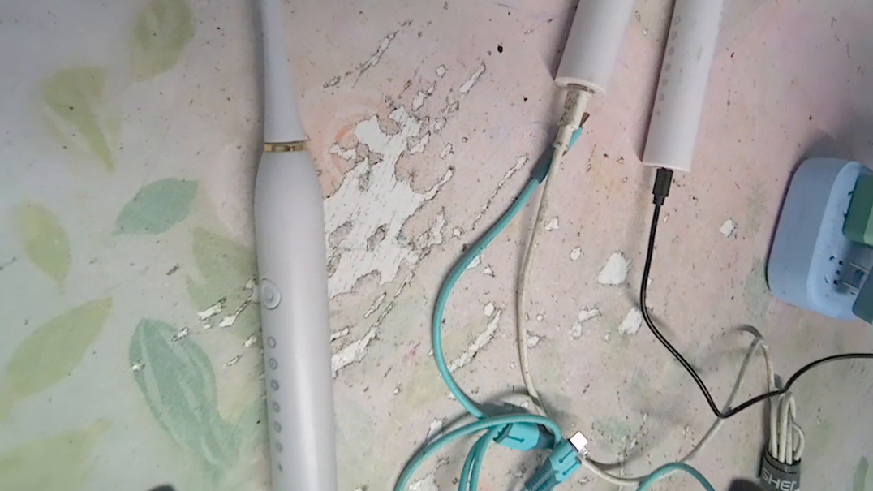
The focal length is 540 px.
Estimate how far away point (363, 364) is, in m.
0.230
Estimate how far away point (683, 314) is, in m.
0.336
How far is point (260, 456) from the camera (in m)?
0.214
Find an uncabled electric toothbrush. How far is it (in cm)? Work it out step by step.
Pixel: (292, 336)
Opposite edges: (253, 203), (322, 197)
Size in pixels = √((322 − 253)² + (203 − 197)²) = 69 px
Physical size ≈ 2.3 cm
Distance from the camera = focal length × physical size / size in pixels = 540 × 2.3 / 69 = 18.0 cm
